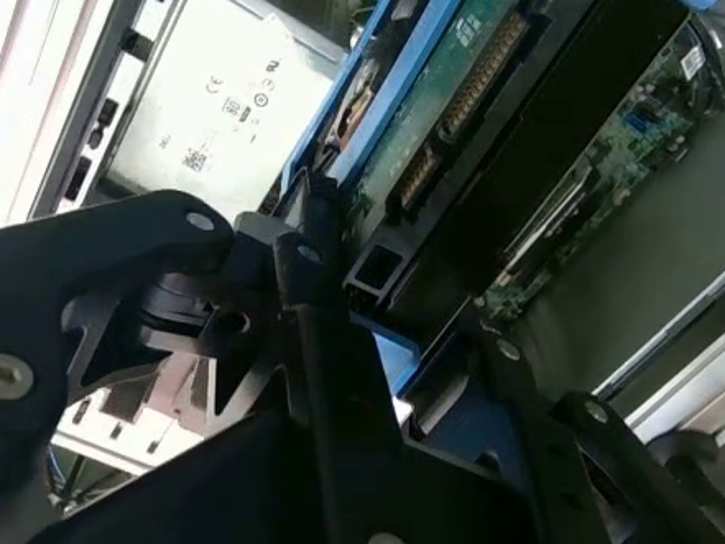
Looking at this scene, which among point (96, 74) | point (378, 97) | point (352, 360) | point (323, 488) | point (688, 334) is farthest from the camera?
point (688, 334)

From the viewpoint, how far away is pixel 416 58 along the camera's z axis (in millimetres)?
140

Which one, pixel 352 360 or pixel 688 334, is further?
pixel 688 334

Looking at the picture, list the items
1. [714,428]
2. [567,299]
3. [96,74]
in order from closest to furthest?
[96,74]
[567,299]
[714,428]

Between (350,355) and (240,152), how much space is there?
251 mm

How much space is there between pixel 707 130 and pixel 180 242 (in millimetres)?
453

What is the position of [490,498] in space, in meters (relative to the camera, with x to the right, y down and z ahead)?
(0.017, 0.030, 0.088)

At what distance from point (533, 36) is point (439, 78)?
24mm

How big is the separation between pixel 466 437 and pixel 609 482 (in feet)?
0.08

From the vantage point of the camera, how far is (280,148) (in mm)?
324

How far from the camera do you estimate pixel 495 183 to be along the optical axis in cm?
11.8

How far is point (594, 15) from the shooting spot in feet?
0.34

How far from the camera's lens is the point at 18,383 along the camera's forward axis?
0.07 meters

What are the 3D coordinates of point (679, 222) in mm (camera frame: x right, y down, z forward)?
(205, -32, 430)

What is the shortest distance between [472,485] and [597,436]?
1.43 inches

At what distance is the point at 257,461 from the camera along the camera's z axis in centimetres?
7.6

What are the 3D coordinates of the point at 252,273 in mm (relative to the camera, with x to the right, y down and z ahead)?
(-19, 0, 114)

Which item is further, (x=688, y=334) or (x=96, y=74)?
(x=688, y=334)

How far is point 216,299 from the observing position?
0.355 ft

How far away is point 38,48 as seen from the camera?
0.45 meters

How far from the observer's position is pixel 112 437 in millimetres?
652

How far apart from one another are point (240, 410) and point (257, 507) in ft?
0.10

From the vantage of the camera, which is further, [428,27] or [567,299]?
[567,299]
